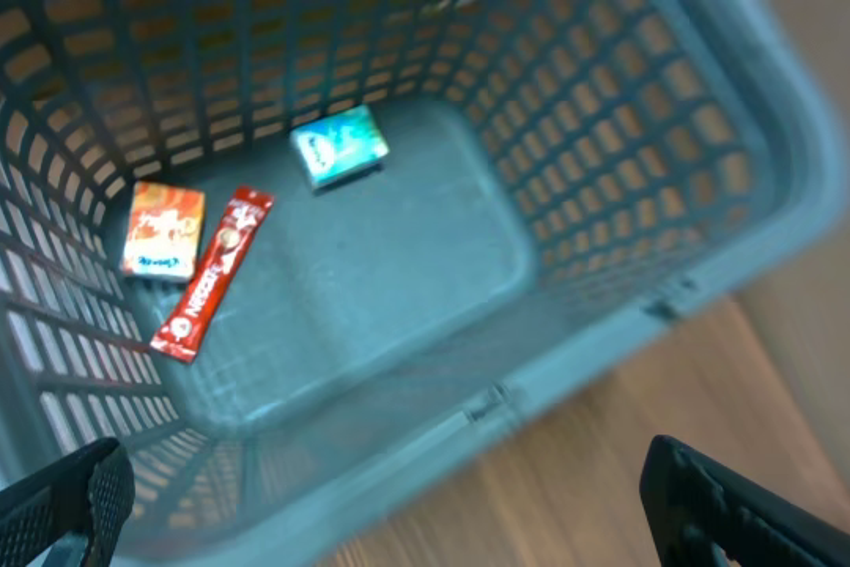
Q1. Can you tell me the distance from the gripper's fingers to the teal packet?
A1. 39.4 cm

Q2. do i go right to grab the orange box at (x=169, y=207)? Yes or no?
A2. no

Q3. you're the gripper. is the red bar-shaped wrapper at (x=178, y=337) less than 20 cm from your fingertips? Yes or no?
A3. no

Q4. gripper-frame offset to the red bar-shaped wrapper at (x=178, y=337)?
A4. left by 16.2 cm, then down by 13.9 cm, then forward by 26.6 cm

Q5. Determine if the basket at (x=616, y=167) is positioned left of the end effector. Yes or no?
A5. no

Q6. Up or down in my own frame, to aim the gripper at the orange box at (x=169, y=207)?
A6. down

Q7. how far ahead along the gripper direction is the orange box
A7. 31.7 cm

